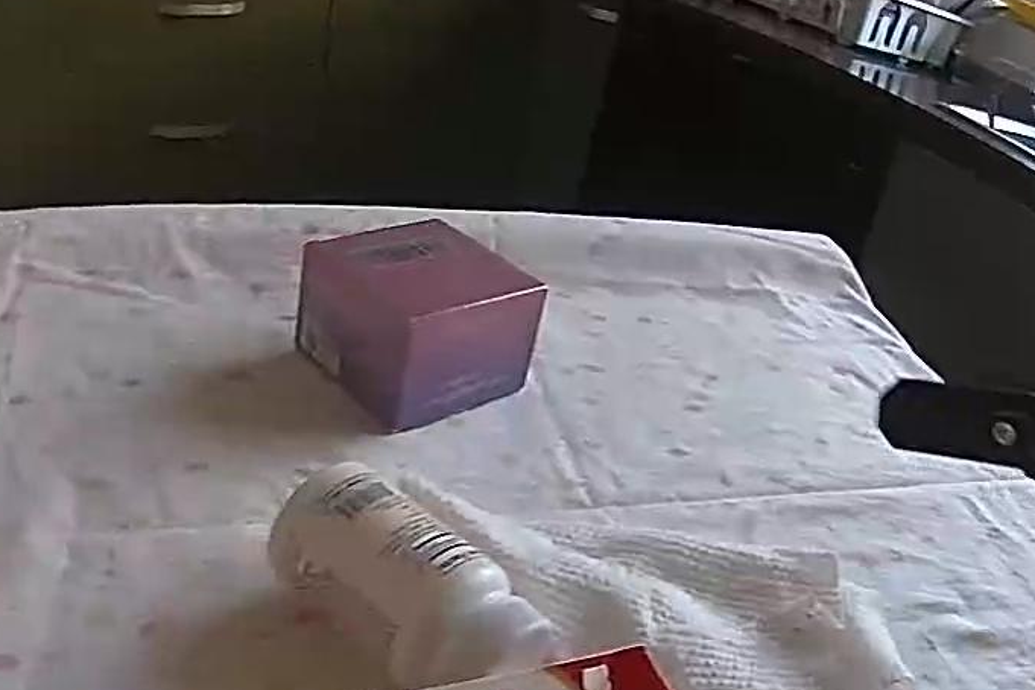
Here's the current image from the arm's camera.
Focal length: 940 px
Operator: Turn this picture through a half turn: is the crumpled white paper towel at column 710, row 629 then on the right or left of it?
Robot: left
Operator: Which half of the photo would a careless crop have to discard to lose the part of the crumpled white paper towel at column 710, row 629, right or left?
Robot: right
